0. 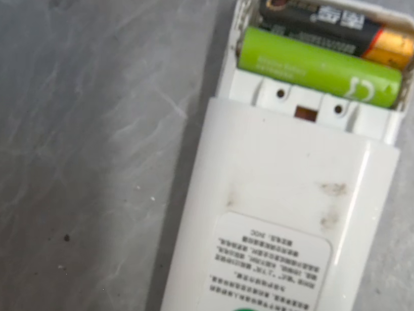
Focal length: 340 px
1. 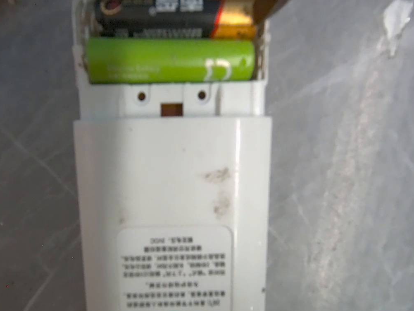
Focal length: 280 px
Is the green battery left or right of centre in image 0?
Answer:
right
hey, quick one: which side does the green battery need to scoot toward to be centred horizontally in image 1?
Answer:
right
